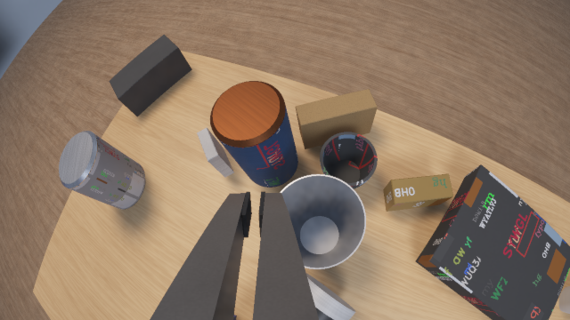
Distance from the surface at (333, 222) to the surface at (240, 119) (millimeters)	155 millimetres
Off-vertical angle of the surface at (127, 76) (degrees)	90°
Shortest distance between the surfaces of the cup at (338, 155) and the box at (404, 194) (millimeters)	21 millimetres
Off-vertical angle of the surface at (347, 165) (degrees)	89°
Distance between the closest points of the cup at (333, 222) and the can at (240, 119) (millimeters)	37 millimetres
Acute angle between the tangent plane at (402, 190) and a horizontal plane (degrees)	0°
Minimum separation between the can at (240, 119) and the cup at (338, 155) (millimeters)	28 millimetres
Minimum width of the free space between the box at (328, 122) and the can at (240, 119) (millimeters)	11 millimetres
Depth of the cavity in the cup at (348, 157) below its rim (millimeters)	48 millimetres
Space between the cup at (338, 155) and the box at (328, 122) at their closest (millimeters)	15 millimetres
